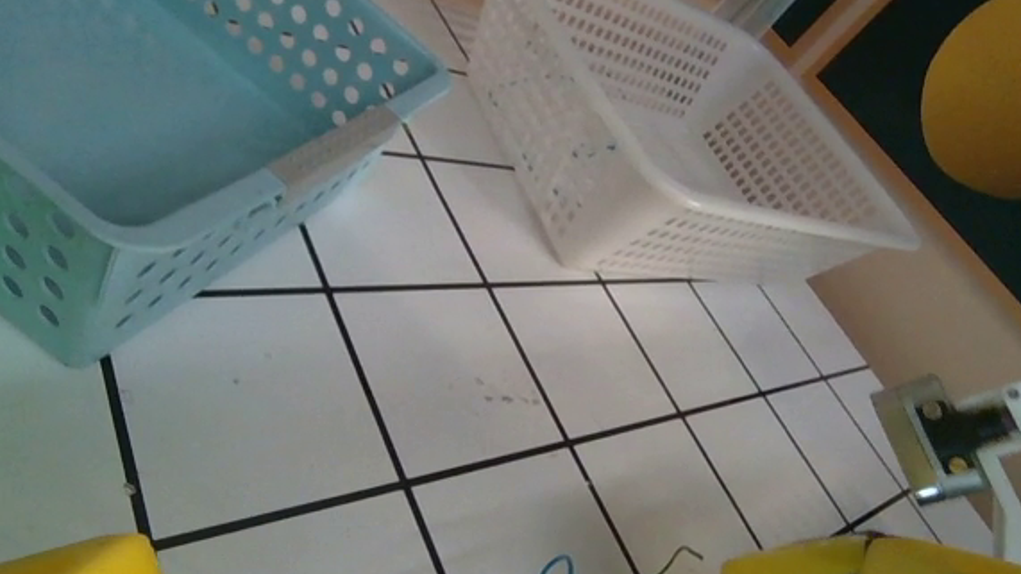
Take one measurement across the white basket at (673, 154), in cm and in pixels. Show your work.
Real size: about 32.2 cm
Edges: (472, 59), (868, 250)
Size in pixels = sqrt((868 - 472)^2 + (250 - 59)^2) = 440 px
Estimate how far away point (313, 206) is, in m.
0.342
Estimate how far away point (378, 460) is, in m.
0.291
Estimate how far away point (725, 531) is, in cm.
38.3
